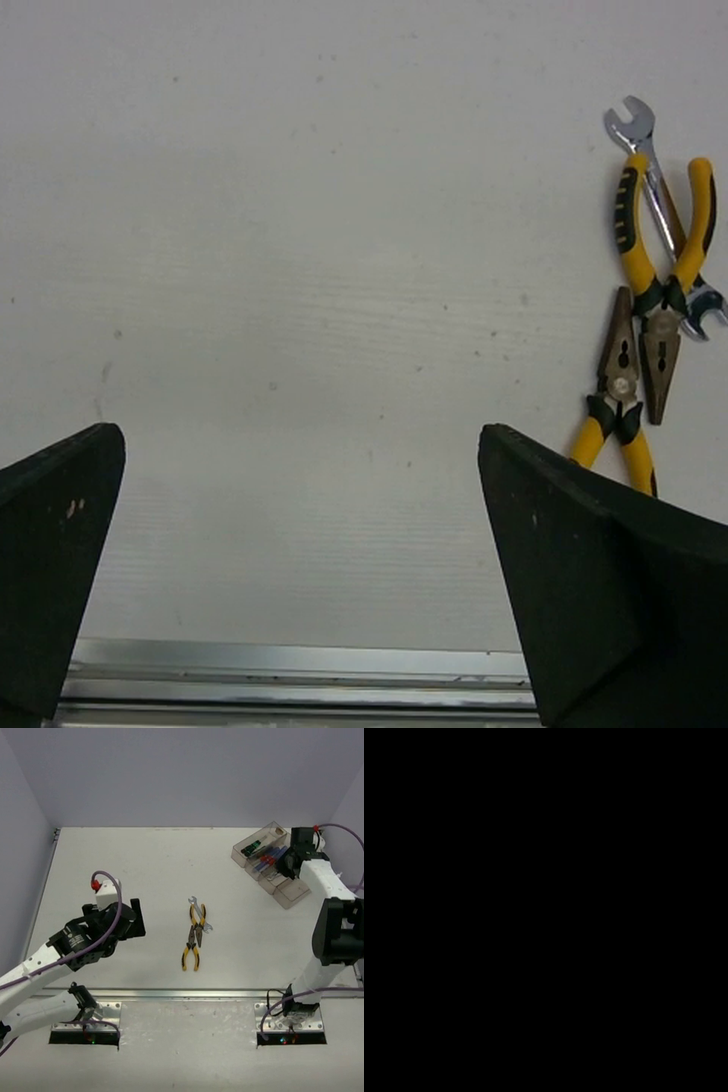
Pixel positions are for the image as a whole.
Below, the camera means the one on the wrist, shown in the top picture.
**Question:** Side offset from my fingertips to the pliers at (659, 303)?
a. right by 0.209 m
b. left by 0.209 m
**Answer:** a

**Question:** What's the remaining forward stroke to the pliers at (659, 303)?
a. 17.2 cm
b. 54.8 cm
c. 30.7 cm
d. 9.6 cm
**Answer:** a

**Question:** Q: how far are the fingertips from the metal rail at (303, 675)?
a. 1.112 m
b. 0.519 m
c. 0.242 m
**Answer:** c

